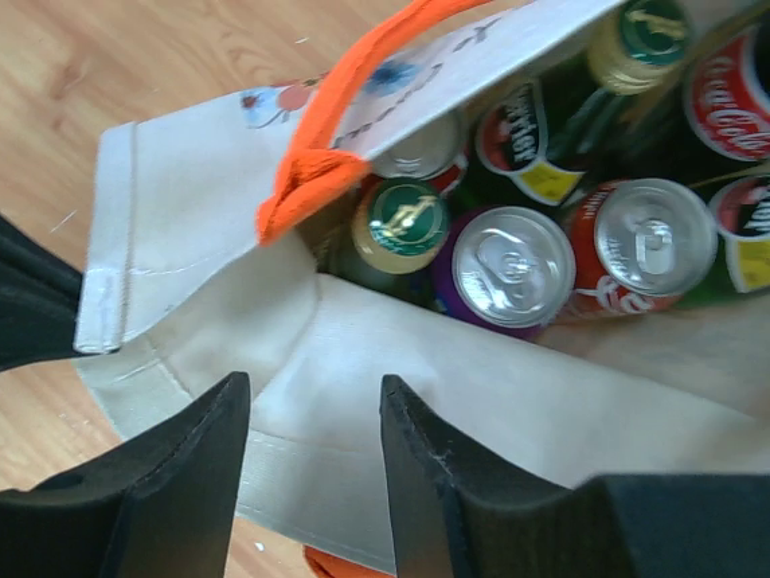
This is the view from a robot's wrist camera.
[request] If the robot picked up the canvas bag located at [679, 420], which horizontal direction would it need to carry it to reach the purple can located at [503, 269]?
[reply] left
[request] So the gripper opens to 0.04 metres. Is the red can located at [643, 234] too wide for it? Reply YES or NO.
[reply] YES
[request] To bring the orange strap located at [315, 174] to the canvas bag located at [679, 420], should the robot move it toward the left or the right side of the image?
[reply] right
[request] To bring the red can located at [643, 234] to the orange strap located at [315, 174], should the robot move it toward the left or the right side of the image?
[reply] left
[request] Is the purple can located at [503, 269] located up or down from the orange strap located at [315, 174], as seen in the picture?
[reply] down
